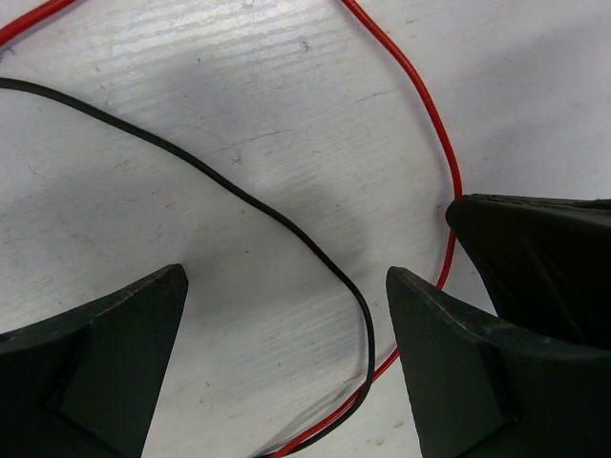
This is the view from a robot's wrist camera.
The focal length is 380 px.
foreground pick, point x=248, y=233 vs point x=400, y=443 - point x=248, y=233
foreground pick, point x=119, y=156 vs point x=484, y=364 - point x=484, y=364
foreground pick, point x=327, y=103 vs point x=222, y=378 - point x=327, y=103
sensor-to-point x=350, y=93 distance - 5.7 inches
